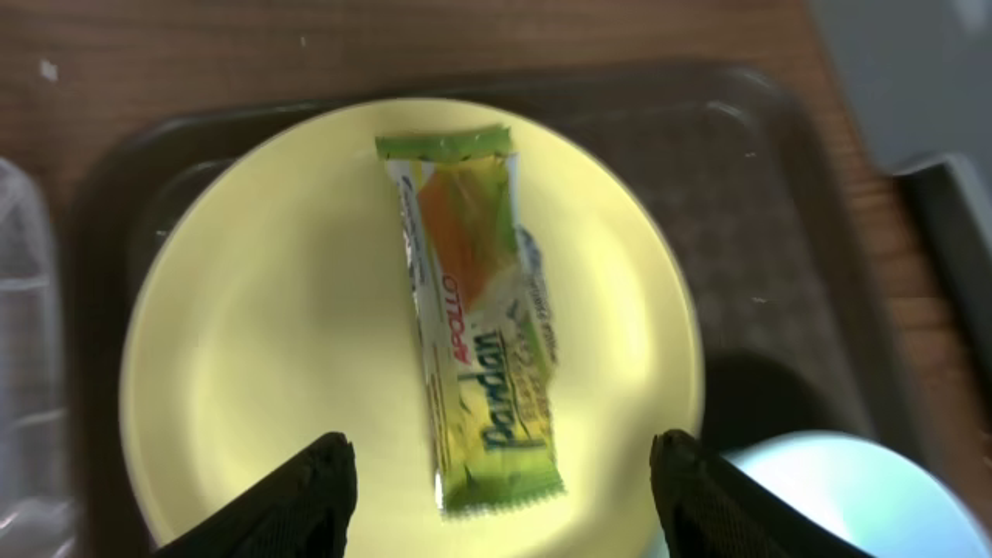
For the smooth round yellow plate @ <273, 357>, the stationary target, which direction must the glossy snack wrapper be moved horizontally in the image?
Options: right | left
left
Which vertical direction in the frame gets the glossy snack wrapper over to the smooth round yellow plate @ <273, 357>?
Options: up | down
down
